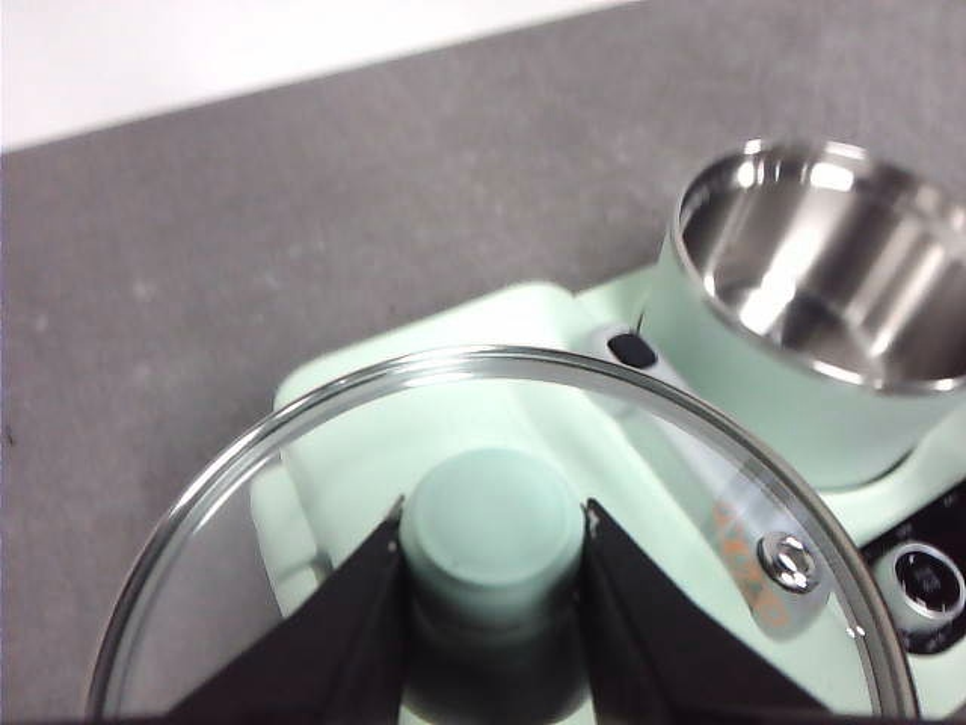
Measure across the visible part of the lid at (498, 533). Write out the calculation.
Physical span ≈ 15.0 cm
Endpoints: (154, 533), (844, 533)
Apparent span = 844 - 154 = 690 px
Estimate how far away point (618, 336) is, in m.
0.29
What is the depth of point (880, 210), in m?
0.36
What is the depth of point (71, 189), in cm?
51.8
